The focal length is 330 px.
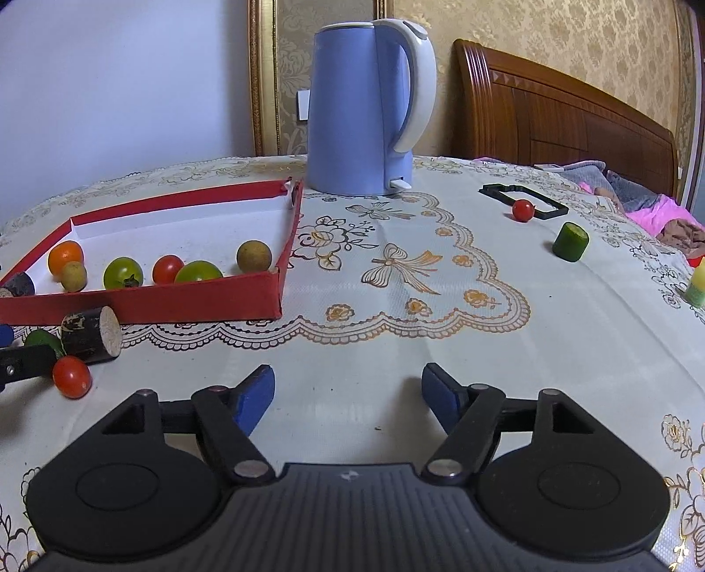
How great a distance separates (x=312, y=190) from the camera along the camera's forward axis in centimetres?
42.8

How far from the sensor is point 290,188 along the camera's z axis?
33.8 centimetres

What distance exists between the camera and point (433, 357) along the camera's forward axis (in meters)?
0.178

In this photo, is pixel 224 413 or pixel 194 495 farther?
pixel 224 413

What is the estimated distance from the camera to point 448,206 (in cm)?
37.6

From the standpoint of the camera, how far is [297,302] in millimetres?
221

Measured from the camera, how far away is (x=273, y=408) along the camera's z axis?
0.491ft

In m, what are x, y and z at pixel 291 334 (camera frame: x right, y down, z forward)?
(-0.034, 0.024, 0.195)

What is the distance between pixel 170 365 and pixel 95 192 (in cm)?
61.5

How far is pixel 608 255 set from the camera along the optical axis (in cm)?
28.6

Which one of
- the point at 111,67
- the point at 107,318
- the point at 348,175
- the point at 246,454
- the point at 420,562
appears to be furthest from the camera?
the point at 111,67

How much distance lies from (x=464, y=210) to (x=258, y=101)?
2.270 ft

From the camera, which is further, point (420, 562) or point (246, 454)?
point (246, 454)

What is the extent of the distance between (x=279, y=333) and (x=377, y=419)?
8.3 cm

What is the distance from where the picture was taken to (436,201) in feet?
1.278

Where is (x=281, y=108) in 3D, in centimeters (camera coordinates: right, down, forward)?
(-18.7, -51.6, 79.8)

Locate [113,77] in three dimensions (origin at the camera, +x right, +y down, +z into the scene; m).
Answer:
(-0.728, -0.673, 0.648)

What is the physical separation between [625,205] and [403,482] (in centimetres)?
140.7

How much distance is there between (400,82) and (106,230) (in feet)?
1.329

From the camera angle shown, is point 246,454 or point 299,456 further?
point 299,456

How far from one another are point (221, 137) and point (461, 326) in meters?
0.953

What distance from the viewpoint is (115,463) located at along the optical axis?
0.158 ft

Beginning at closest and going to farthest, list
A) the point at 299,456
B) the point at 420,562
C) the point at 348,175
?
1. the point at 420,562
2. the point at 299,456
3. the point at 348,175
